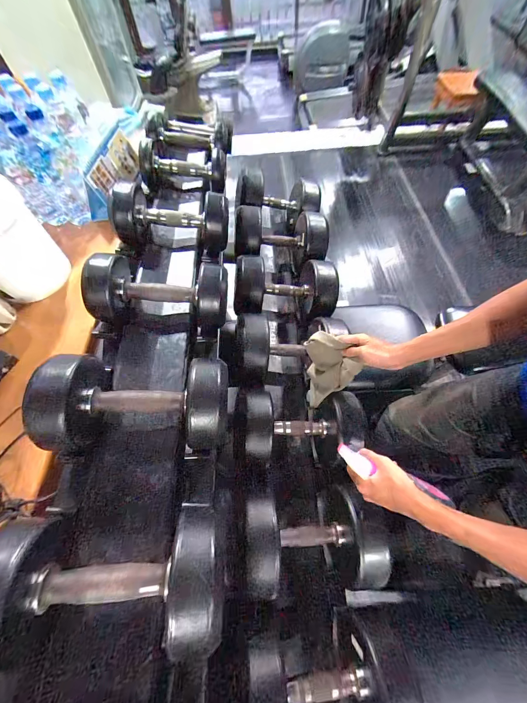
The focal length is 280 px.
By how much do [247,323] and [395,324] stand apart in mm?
677

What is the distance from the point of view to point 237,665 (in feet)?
1.48

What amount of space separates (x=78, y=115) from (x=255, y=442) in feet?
3.16

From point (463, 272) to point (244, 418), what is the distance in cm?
233.7

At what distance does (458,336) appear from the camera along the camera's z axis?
0.47m

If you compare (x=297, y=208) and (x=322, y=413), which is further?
(x=297, y=208)

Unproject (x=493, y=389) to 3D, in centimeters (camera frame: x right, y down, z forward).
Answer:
(44.6, 7.4, 54.3)

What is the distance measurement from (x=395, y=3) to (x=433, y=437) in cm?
268.1

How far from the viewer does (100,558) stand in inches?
13.76

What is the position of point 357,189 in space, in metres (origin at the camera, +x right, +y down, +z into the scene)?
(0.823, -1.418, 2.458)

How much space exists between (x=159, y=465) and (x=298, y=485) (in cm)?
36.7

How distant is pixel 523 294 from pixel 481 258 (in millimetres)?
2254

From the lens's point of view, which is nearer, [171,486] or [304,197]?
[171,486]

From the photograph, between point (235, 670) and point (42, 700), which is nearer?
point (42, 700)

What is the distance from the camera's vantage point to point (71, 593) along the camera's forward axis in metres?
0.30

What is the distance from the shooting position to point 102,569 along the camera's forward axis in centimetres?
31.7

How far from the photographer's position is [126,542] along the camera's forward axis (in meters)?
0.37

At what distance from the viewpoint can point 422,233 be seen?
1969 mm

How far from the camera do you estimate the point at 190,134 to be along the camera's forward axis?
0.79 metres

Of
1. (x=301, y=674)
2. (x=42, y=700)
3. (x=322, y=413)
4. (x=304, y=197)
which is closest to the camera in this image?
(x=42, y=700)

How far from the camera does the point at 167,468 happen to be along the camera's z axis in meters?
0.42

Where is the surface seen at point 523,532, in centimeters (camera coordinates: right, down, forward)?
(30.9, 21.5, 33.3)

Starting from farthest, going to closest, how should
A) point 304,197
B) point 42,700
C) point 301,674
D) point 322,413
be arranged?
1. point 304,197
2. point 322,413
3. point 301,674
4. point 42,700
